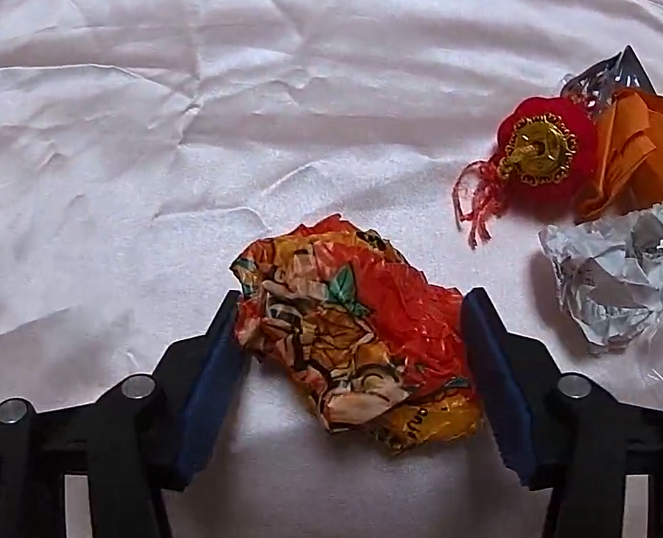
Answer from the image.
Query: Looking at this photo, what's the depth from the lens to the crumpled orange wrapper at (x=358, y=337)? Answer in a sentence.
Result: The crumpled orange wrapper at (x=358, y=337) sits 9.6 centimeters from the camera.
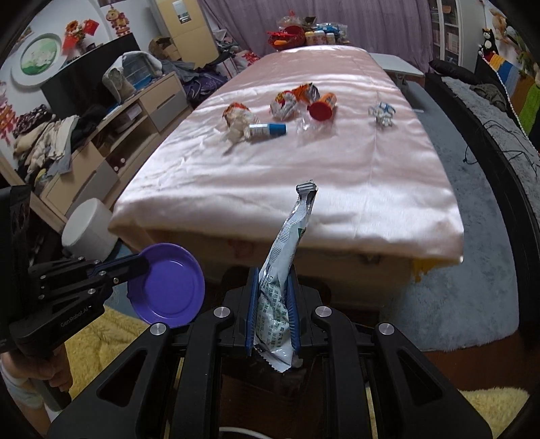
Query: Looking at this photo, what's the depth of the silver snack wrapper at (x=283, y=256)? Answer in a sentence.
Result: The silver snack wrapper at (x=283, y=256) sits 11.4 centimeters from the camera.
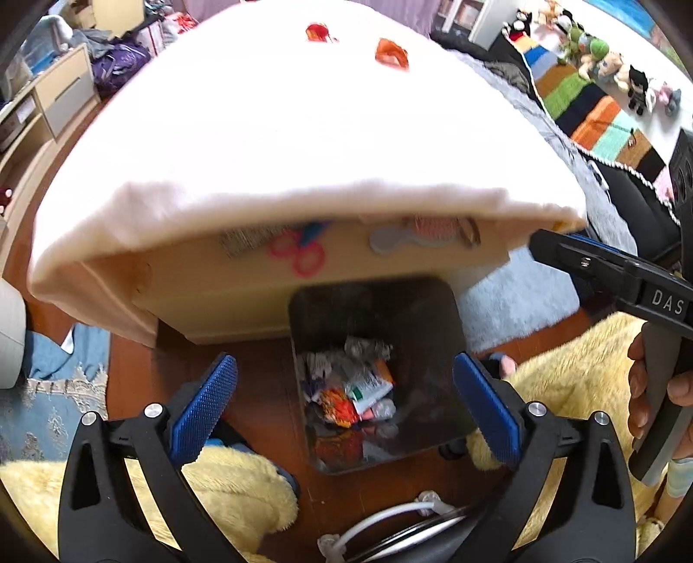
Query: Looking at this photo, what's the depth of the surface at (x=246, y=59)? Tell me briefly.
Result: The surface at (x=246, y=59) sits 20.2 centimeters from the camera.
